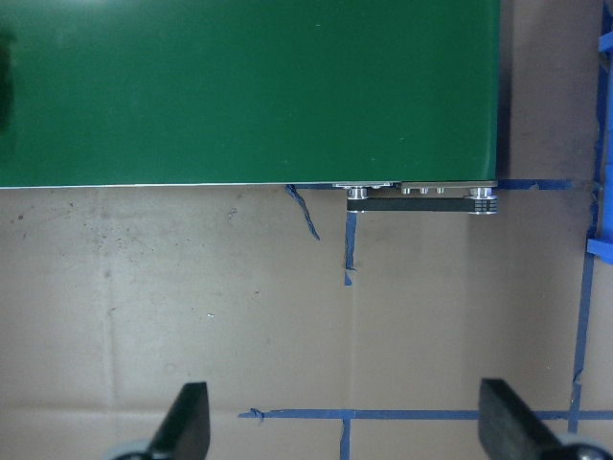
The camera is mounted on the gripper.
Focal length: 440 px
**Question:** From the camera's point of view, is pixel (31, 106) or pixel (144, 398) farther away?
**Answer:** pixel (144, 398)

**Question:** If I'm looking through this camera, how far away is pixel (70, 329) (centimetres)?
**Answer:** approx. 45.6 cm

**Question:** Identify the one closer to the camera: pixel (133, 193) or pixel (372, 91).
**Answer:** pixel (372, 91)

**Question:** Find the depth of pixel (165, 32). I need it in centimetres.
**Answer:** approx. 35.3 cm

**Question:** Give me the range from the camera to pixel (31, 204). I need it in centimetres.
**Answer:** approx. 44.0 cm

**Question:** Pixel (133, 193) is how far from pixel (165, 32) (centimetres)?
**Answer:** approx. 16.0 cm

